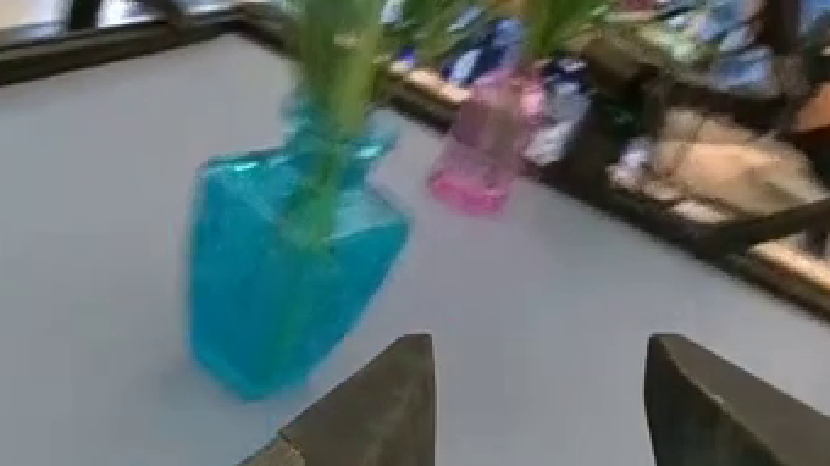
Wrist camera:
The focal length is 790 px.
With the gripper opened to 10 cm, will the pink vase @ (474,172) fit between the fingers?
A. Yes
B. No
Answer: A.
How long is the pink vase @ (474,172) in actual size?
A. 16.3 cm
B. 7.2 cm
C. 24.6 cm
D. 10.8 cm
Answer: D.
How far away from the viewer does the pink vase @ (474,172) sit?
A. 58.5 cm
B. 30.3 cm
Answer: A.
